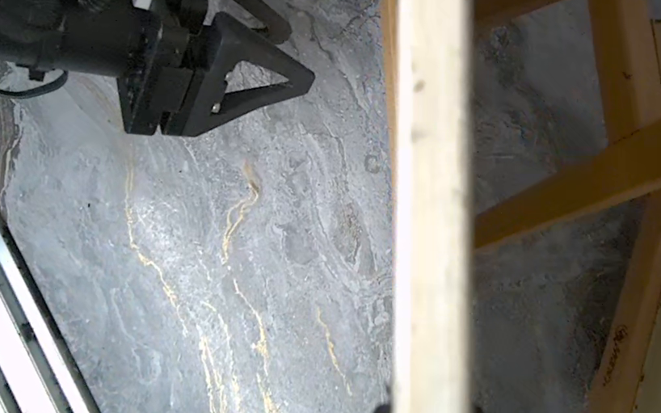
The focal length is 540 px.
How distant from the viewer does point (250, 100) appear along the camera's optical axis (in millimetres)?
358

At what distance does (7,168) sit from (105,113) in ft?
0.253

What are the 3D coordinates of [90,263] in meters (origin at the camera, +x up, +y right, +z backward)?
(-0.034, -0.165, -0.439)

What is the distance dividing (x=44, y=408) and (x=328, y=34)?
0.314m

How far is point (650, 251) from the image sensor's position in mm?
327

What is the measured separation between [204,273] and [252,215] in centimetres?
5.0

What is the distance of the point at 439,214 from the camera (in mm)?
64

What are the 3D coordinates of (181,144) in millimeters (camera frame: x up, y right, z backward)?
(46, -106, -431)

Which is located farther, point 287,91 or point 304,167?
point 304,167

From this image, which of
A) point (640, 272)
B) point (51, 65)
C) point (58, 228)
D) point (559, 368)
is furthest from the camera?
point (58, 228)

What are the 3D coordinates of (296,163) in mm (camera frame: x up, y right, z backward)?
(32, -23, -418)

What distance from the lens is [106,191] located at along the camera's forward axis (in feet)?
1.440

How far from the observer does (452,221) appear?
64mm

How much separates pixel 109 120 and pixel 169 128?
0.134 metres

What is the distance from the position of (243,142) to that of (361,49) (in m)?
0.110

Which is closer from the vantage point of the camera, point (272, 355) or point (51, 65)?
point (51, 65)

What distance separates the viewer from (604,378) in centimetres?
33.6

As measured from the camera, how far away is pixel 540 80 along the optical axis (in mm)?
391

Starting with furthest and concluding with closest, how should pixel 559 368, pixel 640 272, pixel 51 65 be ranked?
pixel 559 368 → pixel 640 272 → pixel 51 65

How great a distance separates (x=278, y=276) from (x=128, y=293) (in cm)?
10.5

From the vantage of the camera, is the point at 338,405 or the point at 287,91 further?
the point at 338,405

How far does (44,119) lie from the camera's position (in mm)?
448

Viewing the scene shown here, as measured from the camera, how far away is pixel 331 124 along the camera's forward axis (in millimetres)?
415
